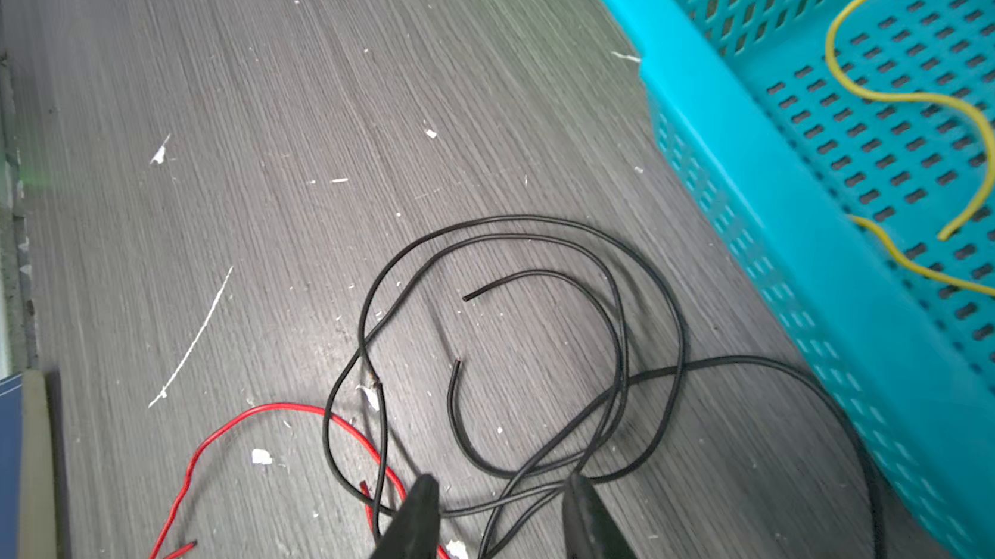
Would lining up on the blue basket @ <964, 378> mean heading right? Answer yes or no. Yes.
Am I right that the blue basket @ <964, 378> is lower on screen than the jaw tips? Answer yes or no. No.
